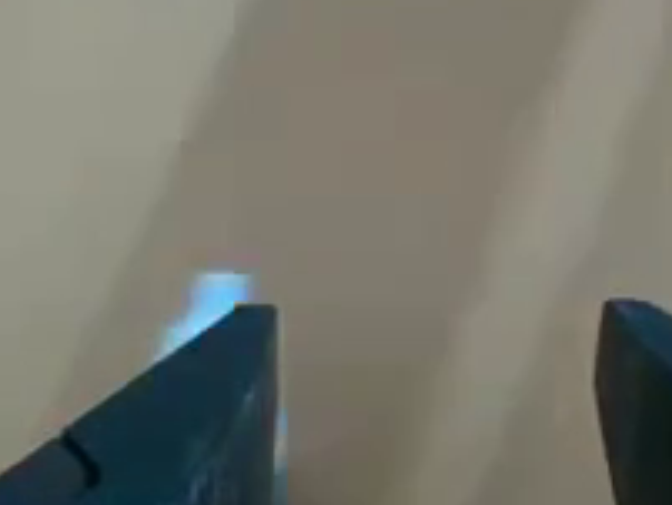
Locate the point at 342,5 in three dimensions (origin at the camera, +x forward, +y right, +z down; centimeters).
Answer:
(16.0, 0.1, -3.7)

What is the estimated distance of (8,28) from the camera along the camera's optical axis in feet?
0.531

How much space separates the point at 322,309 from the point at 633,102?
54 mm

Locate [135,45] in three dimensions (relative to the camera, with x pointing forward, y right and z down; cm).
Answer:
(16.1, -3.0, -3.1)

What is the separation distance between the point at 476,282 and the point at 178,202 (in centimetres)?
4.4

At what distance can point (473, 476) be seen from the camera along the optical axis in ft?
0.491

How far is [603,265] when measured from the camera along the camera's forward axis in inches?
6.02

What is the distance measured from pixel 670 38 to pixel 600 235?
32 mm

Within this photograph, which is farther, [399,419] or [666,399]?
[399,419]

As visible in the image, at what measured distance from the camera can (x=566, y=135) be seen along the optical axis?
156 millimetres

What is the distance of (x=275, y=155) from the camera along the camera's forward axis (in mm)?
157

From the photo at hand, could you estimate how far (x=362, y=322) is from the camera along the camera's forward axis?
15.3 centimetres

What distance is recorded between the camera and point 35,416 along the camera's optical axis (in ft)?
0.503

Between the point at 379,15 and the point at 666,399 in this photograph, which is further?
the point at 379,15

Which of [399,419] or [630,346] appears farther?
[399,419]

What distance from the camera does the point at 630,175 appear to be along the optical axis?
0.155 meters

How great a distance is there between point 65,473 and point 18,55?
104mm

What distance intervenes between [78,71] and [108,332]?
0.039m

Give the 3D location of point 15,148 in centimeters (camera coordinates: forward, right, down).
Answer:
(15.9, -4.7, -1.5)

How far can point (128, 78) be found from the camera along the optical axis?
0.160 metres

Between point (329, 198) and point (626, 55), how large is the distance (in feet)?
0.160
